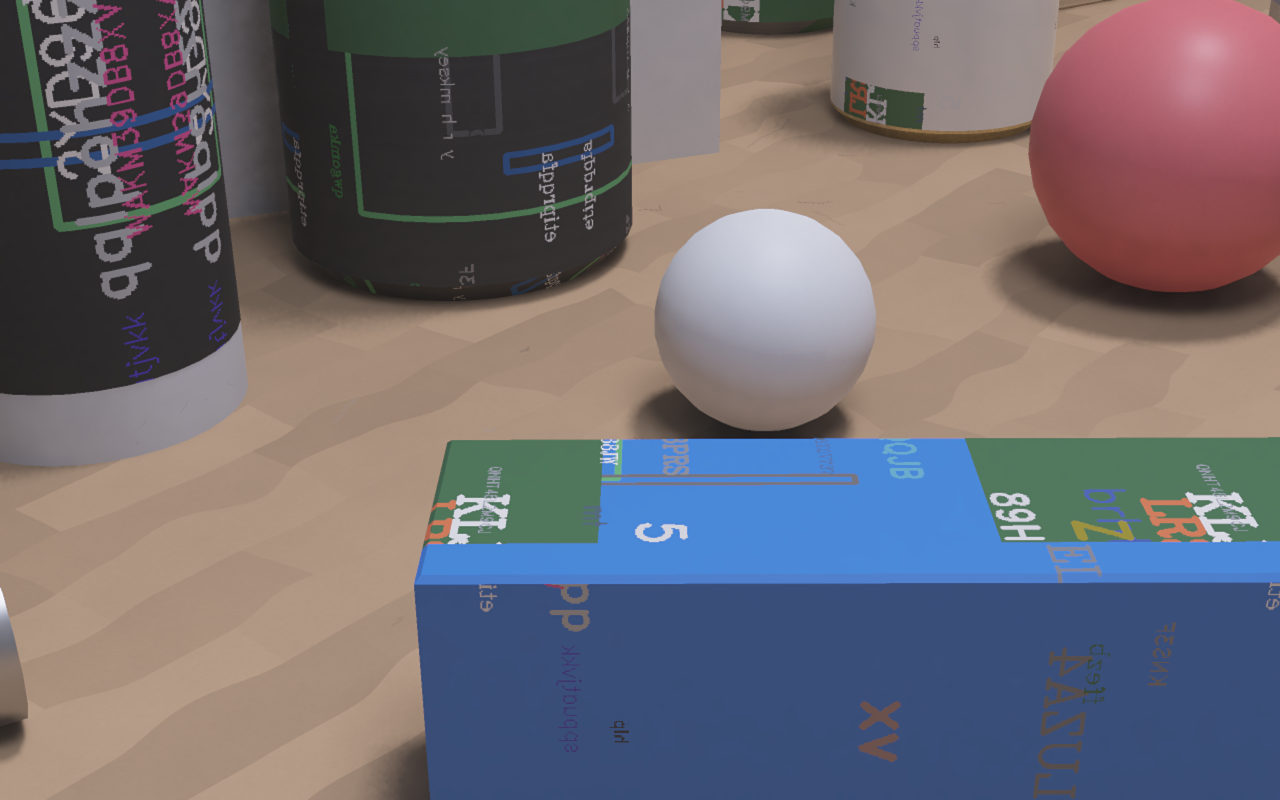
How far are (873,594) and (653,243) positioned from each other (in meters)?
0.240

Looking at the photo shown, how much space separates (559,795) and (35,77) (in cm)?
16.2

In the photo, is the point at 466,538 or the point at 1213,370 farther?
the point at 1213,370

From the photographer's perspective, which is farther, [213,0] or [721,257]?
[213,0]

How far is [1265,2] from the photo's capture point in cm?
65.8

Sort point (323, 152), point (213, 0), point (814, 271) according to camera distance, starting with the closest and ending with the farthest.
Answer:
point (814, 271), point (323, 152), point (213, 0)

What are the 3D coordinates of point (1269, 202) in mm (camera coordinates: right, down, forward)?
(133, -42, 362)

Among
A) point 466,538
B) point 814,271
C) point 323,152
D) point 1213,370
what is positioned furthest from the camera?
point 323,152

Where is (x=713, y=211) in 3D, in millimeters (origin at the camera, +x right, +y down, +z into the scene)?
(19, -50, 451)

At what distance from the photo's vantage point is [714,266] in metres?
0.315

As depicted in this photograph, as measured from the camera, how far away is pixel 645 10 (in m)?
0.469

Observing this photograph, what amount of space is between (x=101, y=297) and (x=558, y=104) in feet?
0.375

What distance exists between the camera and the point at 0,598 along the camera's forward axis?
0.240 m

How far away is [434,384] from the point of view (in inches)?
14.05

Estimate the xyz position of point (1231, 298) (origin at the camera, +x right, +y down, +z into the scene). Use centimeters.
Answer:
(13.7, -2.3, 39.5)

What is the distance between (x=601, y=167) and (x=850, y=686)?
0.213m

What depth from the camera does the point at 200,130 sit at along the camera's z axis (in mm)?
321

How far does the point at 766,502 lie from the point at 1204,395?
16.8cm

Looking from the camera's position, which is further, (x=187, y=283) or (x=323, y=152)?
(x=323, y=152)

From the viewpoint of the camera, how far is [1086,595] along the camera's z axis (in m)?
0.199

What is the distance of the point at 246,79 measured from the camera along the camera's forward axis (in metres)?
0.435

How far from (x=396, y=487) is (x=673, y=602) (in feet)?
0.417

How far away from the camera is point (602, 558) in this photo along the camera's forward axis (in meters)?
0.203
